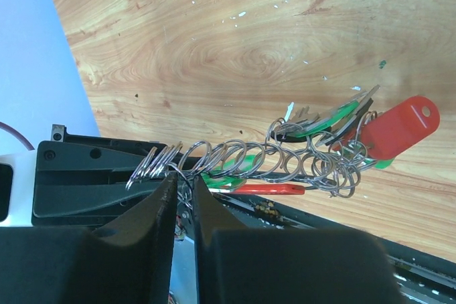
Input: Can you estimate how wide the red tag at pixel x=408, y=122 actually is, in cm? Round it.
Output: Best guess: 2 cm.
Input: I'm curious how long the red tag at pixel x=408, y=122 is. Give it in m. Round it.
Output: It's about 0.04 m long.
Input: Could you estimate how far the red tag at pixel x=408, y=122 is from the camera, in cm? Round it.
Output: Depth: 13 cm.
